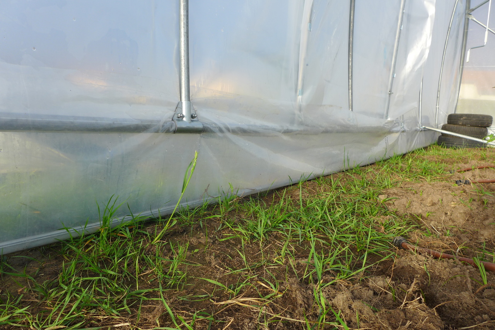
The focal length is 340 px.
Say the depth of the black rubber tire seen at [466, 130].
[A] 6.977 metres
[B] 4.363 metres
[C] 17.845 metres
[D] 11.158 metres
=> B
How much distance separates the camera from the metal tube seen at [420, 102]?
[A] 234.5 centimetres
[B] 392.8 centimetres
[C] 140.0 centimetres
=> B
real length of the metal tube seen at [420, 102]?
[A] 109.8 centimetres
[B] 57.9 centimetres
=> B
